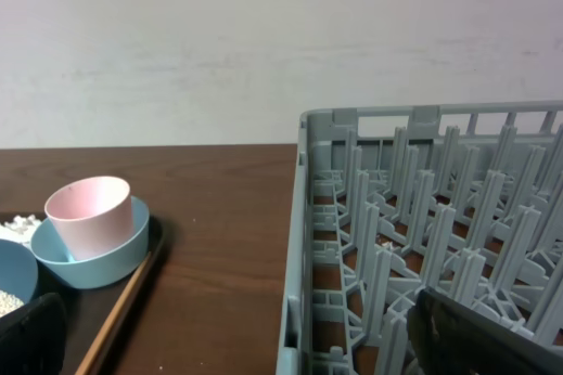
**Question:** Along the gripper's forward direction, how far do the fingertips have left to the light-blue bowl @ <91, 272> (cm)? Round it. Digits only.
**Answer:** 19

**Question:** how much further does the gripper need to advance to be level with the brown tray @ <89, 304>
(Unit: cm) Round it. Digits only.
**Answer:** 18

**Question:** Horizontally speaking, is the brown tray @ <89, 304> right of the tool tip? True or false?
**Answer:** False.

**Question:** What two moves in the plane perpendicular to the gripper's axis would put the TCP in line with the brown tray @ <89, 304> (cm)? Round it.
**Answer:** left 13 and down 16

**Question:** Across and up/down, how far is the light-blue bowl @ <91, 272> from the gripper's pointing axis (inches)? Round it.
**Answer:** left 5 and down 5

